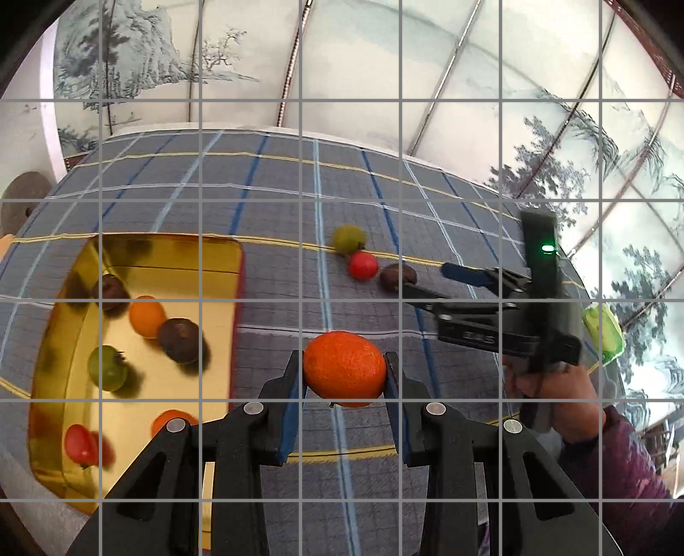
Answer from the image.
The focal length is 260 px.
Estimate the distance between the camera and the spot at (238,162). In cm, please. ~37.2 cm.
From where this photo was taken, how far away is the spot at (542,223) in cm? ~13.4 cm.
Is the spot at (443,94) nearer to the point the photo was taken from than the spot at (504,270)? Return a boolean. False
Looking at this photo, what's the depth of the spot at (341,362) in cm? ~10.1 cm.
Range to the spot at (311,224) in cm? ~32.0 cm.
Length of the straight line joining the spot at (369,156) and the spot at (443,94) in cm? ~50.4 cm.
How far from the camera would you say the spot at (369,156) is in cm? ~50.5 cm.
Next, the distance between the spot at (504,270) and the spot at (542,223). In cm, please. ~13.3 cm.
